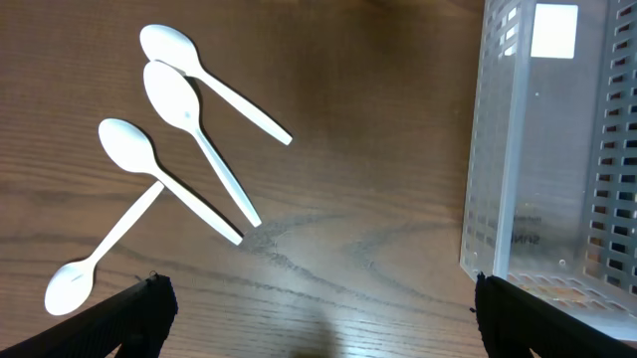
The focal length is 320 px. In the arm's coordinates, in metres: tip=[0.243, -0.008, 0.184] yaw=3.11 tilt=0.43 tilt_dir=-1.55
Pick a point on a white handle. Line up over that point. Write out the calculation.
White handle: at (229, 180)
Going straight down, the gripper lands at: (324, 212)
Gap right in the picture ≈ -0.086 m
Gap up in the picture ≈ 0.027 m
Picture right, in the arm's axes = (cos(yaw), sin(yaw)) = (cos(3.11), sin(3.11)) = (-1.000, 0.032)
Picture up, in the arm's axes = (-sin(yaw), cos(yaw)) = (-0.032, -1.000)
Move = gap right × picture right + gap up × picture up = -0.086 × (-1.000, 0.032) + 0.027 × (-0.032, -1.000) = (0.085, -0.030) m
Goal = tip + move = (0.243, -0.008) + (0.085, -0.030) = (0.328, -0.038) m
Distance to move = √(0.085² + (-0.030)²) = 0.090 m
Lined up before moving (within 0.02 m)? 0.090 ≥ 0.02, so no
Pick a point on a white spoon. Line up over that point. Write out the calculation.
White spoon: at (70, 287)
Going straight down, the gripper lands at: (324, 212)
Gap right in the picture ≈ -0.237 m
Gap up in the picture ≈ -0.076 m
Picture right, in the arm's axes = (cos(yaw), sin(yaw)) = (cos(3.11), sin(3.11)) = (-1.000, 0.032)
Picture up, in the arm's axes = (-sin(yaw), cos(yaw)) = (-0.032, -1.000)
Move = gap right × picture right + gap up × picture up = -0.237 × (-1.000, 0.032) + (-0.076) × (-0.032, -1.000) = (0.239, 0.068) m
Goal = tip + move = (0.243, -0.008) + (0.239, 0.068) = (0.482, 0.060) m
Distance to move = √(0.239² + 0.068²) = 0.248 m
Lined up before moving (within 0.02 m)? 0.248 ≥ 0.02, so no
